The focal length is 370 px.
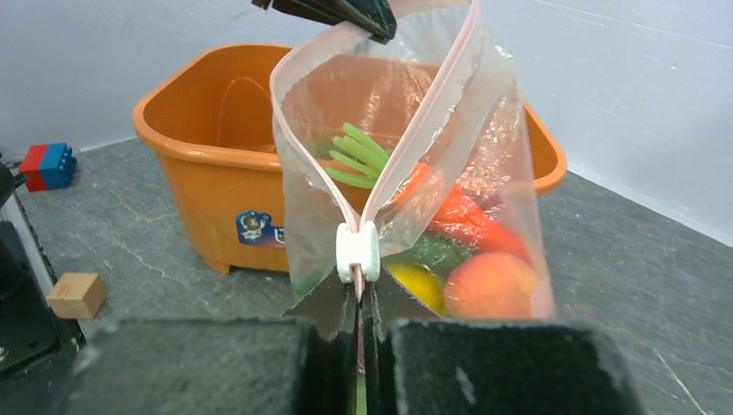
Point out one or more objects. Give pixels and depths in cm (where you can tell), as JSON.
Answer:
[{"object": "zip-top bag", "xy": [493, 139]}, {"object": "orange tub", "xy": [199, 164], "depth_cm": 28.8}]

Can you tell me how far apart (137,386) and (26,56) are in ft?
2.270

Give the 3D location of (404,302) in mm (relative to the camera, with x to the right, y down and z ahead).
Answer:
(9, 22, 88)

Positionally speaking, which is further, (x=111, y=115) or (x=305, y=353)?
(x=111, y=115)

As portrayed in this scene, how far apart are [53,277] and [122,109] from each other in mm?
356

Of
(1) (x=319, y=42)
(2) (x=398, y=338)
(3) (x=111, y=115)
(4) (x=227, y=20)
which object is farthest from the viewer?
(4) (x=227, y=20)

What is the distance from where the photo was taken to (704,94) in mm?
522

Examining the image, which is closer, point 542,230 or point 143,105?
point 143,105

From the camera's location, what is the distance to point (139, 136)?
293mm

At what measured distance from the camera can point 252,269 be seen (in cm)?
40.7

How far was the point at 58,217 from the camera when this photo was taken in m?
0.436

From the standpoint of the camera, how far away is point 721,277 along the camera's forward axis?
1.587 feet

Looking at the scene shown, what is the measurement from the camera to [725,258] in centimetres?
51.7

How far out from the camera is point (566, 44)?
2.026 ft

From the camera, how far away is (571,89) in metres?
0.637

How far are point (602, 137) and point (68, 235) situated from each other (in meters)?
0.781

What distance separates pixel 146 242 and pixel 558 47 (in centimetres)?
68.6

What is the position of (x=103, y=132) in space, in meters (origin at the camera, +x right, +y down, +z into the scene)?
(-0.438, -0.128, 0.621)
